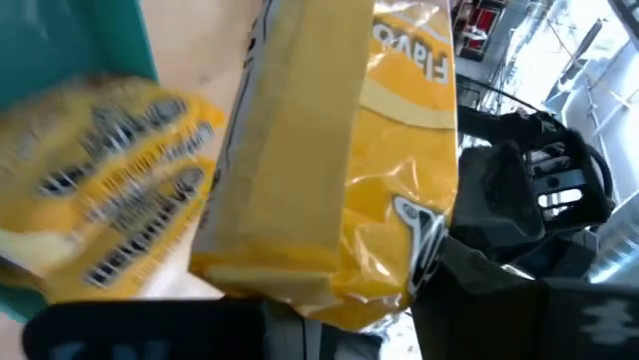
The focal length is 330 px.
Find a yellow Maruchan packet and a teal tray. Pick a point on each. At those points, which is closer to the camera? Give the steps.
Yellow Maruchan packet: at (322, 233), depth ≈ 6.1 cm
Teal tray: at (67, 38), depth ≈ 20.7 cm
Comparison: 6.1 < 20.7
Closer: yellow Maruchan packet
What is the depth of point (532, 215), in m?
0.191
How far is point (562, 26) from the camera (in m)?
3.617
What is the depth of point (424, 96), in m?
0.080
